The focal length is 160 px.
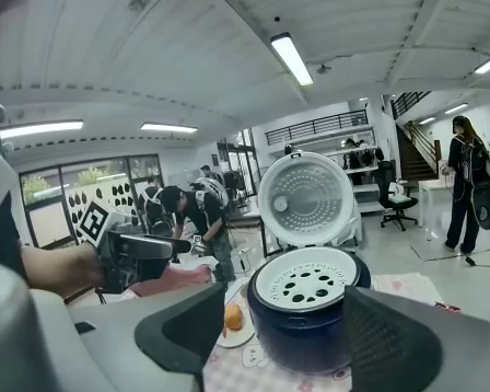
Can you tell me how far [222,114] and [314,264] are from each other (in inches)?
166.83

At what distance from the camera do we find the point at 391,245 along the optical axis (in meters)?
1.569

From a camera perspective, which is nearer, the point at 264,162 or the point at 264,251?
the point at 264,251

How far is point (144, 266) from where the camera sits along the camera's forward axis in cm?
28.4

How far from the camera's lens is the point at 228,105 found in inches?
136.20

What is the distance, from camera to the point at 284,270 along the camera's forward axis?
15.78 inches

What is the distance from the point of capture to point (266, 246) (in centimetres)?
242.5

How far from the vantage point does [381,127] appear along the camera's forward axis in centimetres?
258.5

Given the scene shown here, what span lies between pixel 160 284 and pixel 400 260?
2354mm

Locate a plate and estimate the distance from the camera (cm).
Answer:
(236, 340), 40.1 cm

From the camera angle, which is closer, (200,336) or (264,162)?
(200,336)

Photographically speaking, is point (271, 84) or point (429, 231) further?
point (271, 84)

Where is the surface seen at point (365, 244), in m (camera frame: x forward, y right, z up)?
(1.844, 1.669, -0.684)

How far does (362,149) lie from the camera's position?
2.593 metres

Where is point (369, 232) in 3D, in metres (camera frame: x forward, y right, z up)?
(2.099, 1.951, -0.578)

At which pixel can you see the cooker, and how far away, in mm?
(308, 307), 217 mm

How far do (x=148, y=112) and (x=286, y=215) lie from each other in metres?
3.549

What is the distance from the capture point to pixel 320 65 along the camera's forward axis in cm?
191.9

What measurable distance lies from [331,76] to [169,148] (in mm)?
4407
